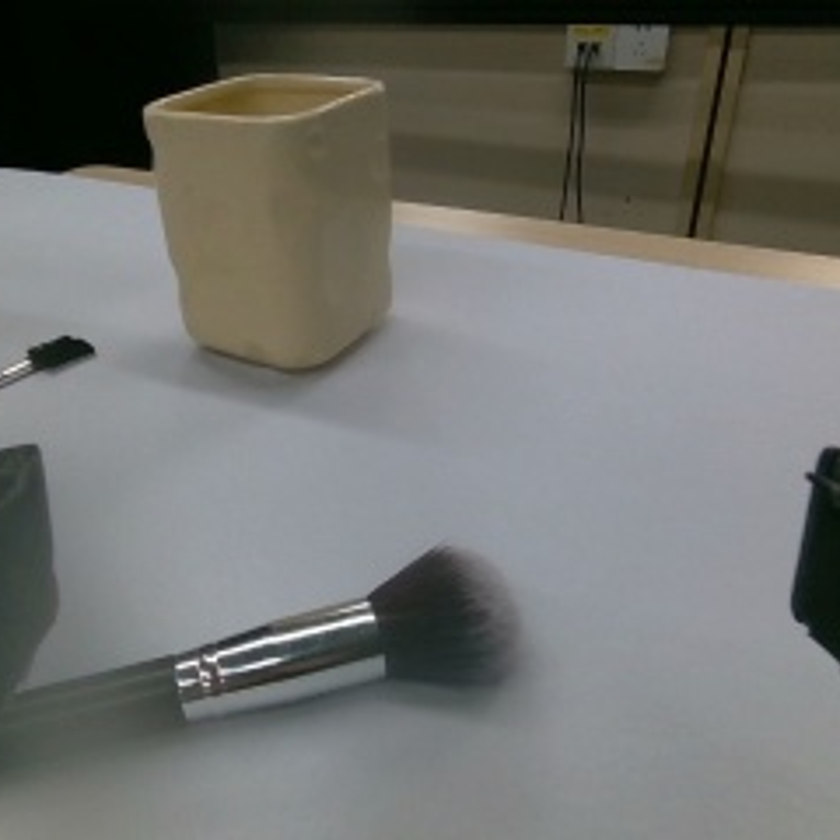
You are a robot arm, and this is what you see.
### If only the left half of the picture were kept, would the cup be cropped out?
No

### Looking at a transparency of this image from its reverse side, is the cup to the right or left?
Right

